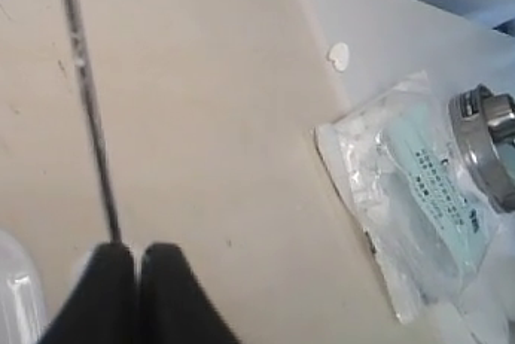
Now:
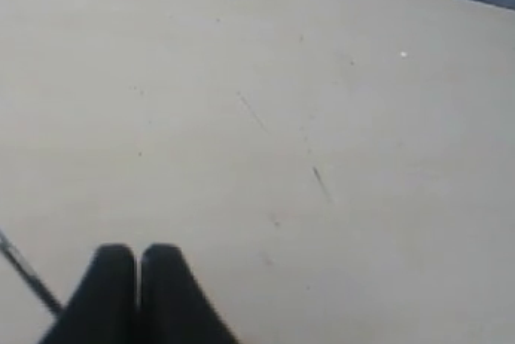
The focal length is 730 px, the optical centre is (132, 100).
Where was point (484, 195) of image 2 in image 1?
[215, 93]
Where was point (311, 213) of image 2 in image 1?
[53, 104]
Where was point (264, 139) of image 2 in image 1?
[9, 30]
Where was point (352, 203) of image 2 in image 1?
[93, 95]
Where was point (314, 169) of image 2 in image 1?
[59, 62]
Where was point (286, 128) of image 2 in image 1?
[33, 22]
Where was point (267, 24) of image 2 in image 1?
out of view
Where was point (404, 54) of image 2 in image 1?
out of view
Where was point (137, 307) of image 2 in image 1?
on the gripper
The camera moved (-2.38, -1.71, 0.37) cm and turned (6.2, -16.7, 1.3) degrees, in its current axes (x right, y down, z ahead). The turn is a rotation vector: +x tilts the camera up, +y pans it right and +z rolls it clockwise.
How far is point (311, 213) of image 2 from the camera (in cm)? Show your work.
Match in image 1: (53, 104)
Lens distortion: small
With the camera's turn undone = (53, 104) rotated by (-6.2, 16.7, -1.3) degrees = (269, 184)
Parallax in x = 269 - 311 = -42 px
Pixels from centre = 269 - 132 = 137 px
Depth = (focal length * move right - pixels from centre * move ahead) / parallax = (730 * (-2.38) - 137 * 0.37) / (-42) = (-1737.4 - 50.69) / (-42) = -1788.09 / (-42) = 42.6 cm
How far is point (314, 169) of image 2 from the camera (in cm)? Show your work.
Match in image 1: (59, 62)
Lens distortion: small
With the camera's turn undone = (59, 62) rotated by (-6.2, 16.7, -1.3) degrees = (274, 141)
Parallax in x = 274 - 314 = -40 px
Pixels from centre = 274 - 132 = 142 px
Depth = (focal length * move right - pixels from centre * move ahead) / parallax = (730 * (-2.38) - 142 * 0.37) / (-40) = (-1737.4 - 52.54) / (-40) = -1789.94 / (-40) = 44.7 cm
